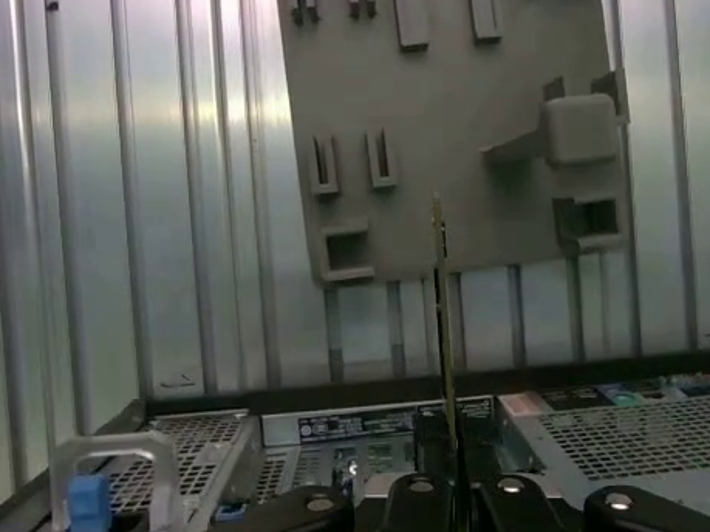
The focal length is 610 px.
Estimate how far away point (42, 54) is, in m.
0.38
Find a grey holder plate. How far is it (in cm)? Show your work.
Pixel: (429, 42)
Edge pixels: (292, 117), (621, 82)
Size in the image = √((621 - 292)² + (117 - 82)²) = 331 px
True size ≈ 20.1 cm
Depth = focal length × true size / size in the image = 610 × 20.1 / 331 = 37.0 cm
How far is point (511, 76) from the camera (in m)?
0.39
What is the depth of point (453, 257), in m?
0.39
